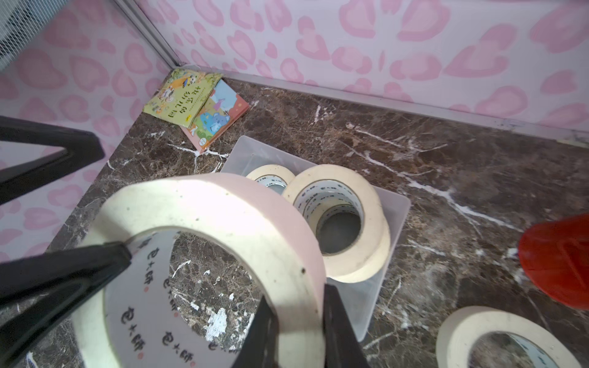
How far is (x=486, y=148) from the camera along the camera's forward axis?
1.038 feet

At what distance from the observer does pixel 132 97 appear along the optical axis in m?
0.562

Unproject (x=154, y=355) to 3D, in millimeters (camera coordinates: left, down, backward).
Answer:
(70, 81, -104)

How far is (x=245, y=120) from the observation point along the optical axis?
463 mm

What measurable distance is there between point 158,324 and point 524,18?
442 millimetres

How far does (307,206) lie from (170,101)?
490 millimetres

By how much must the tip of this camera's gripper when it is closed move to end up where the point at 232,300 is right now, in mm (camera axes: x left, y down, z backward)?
(96, 123, -236)

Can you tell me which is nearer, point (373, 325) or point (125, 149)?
point (373, 325)

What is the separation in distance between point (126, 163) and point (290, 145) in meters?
0.419

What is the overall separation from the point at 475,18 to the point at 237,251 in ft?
1.230

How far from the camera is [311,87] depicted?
0.452m

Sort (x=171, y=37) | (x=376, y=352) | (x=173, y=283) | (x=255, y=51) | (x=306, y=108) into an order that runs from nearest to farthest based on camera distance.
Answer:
(x=376, y=352), (x=173, y=283), (x=306, y=108), (x=255, y=51), (x=171, y=37)

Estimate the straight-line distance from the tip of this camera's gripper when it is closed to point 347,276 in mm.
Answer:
138

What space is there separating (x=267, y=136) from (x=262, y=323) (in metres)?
0.388

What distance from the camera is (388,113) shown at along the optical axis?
0.379m

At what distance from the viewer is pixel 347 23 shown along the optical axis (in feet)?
1.080

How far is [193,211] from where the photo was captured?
80 mm

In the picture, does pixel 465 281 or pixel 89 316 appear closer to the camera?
pixel 89 316

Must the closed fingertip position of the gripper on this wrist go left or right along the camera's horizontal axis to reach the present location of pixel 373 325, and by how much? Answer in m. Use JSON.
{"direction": "right", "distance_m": 0.108}

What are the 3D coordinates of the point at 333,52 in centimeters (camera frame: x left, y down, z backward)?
(-7.6, -22.9, -38.3)

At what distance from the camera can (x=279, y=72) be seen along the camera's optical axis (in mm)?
487

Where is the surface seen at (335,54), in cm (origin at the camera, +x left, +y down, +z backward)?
(-8.0, -22.6, -38.3)

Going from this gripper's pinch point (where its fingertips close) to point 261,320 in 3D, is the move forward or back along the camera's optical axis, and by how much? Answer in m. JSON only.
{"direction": "back", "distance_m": 0.023}

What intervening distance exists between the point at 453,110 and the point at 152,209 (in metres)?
0.449

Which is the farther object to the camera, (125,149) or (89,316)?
(125,149)

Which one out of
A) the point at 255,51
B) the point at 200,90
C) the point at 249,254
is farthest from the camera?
the point at 200,90

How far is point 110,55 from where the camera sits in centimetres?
49.9
